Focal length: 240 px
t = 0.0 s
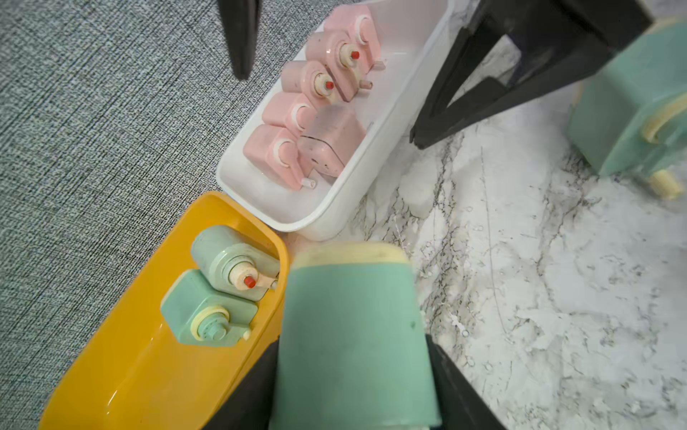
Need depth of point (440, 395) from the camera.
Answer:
7.4 cm.
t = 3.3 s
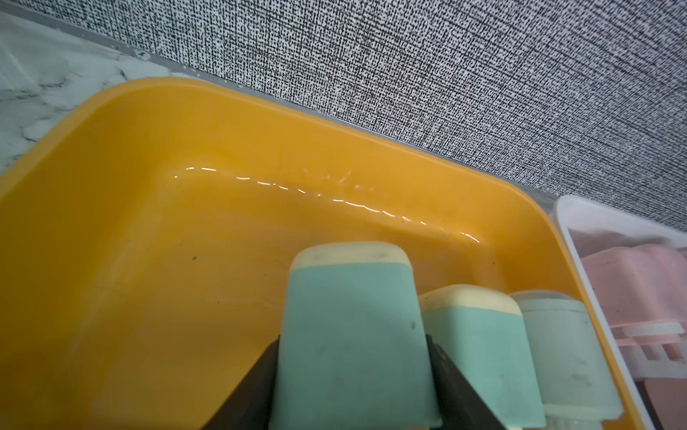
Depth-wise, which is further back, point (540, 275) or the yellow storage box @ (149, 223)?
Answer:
Point (540, 275).
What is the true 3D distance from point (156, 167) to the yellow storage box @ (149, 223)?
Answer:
4.0 cm.
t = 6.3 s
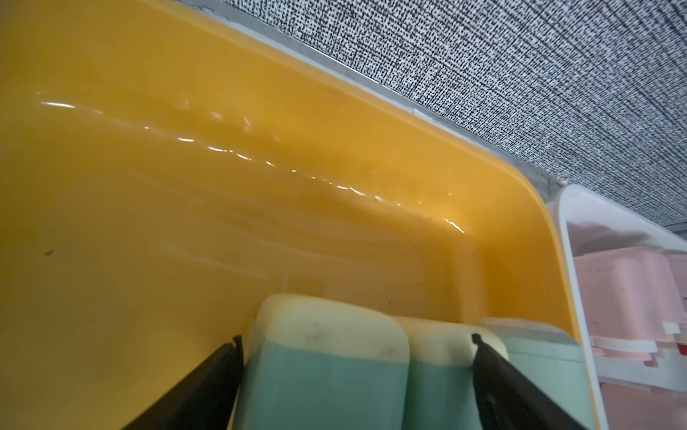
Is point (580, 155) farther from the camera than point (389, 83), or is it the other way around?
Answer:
Point (580, 155).
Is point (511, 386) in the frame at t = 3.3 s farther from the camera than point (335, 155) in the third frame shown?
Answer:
No.
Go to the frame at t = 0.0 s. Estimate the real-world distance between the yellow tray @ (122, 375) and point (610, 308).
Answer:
56.6 cm.
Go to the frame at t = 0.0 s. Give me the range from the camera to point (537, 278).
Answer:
19.3 cm.
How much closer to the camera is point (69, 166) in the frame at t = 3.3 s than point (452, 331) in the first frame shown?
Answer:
8.3 cm.
